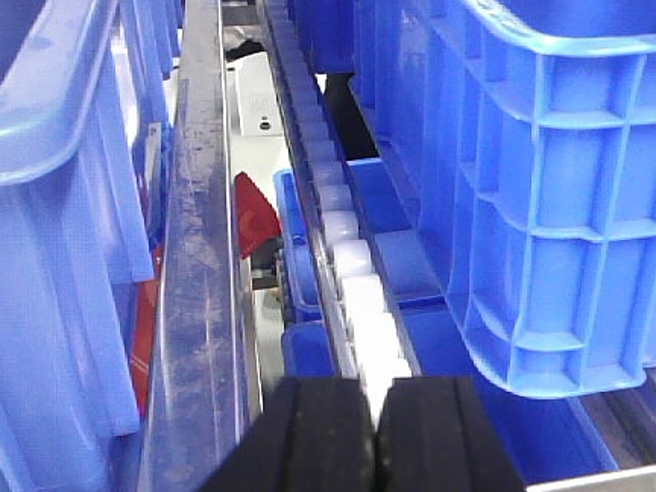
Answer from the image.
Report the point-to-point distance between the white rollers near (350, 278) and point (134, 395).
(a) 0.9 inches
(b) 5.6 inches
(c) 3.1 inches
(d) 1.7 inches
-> (b) 5.6 inches
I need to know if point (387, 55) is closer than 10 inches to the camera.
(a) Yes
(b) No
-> (b) No
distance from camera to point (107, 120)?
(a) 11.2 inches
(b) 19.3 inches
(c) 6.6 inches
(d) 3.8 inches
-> (a) 11.2 inches
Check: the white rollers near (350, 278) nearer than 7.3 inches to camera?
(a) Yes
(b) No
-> (b) No
